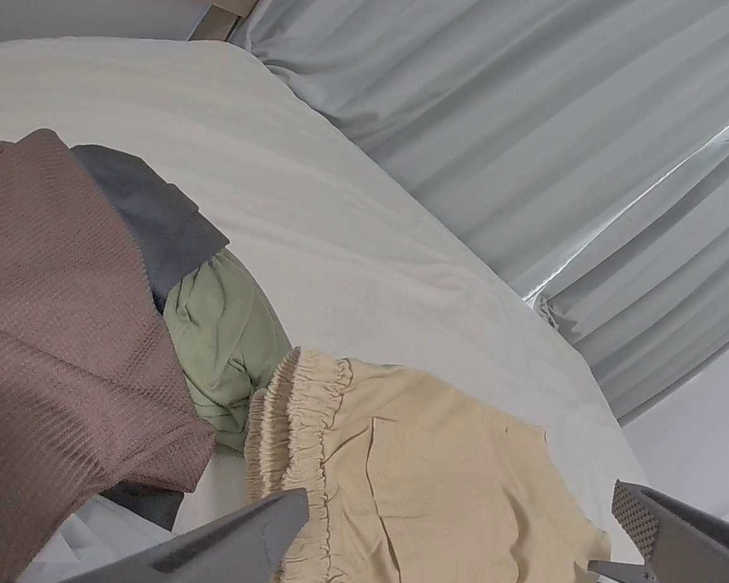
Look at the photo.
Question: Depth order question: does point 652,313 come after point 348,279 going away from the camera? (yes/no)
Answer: Yes

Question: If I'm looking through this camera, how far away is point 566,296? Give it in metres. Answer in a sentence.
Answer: The photo places point 566,296 at a depth of 1.26 meters.

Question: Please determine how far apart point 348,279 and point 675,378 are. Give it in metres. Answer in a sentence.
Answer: The distance of point 348,279 from point 675,378 is about 2.16 meters.

